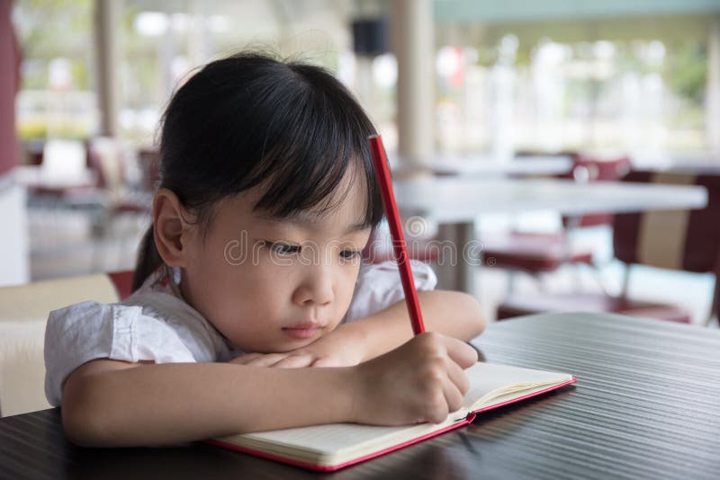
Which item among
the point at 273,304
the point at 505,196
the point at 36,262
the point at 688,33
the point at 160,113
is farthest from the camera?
the point at 688,33

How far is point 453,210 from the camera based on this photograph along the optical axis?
7.44 feet

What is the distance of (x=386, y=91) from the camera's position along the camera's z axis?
1038 cm

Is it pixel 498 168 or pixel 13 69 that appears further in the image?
pixel 498 168

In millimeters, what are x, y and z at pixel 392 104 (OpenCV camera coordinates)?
(385, -1587, 10406)

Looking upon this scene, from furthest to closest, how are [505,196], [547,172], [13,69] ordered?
[547,172]
[13,69]
[505,196]

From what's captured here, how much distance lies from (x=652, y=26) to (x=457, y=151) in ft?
8.33

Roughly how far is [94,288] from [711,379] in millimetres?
732

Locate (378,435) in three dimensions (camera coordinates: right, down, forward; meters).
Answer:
(0.01, 0.14, 0.61)

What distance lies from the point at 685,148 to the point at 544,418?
926 centimetres

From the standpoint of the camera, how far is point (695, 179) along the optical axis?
286 cm

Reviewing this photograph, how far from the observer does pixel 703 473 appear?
569 millimetres

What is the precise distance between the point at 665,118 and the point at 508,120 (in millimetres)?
1763

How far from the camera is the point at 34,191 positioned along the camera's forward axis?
6.95 meters

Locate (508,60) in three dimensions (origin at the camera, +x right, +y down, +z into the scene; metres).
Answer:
(1.69, -2.05, 10.15)

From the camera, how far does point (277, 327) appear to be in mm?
799

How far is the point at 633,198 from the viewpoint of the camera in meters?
2.55

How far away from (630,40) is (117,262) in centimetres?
599

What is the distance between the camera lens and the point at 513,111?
10.2 meters

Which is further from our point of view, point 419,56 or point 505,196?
point 419,56

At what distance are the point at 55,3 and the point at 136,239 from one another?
14.5 ft

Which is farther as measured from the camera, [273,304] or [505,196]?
[505,196]

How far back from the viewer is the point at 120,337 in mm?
729
